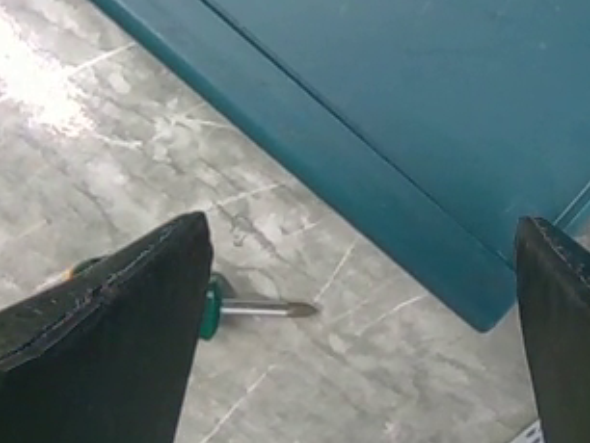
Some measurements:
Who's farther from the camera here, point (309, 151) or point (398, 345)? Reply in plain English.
Point (398, 345) lies farther out.
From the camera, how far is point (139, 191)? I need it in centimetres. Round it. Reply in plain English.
About 33 cm.
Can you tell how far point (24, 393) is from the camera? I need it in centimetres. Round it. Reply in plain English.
The depth is 8 cm.
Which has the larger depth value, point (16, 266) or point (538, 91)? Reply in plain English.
It would be point (16, 266).
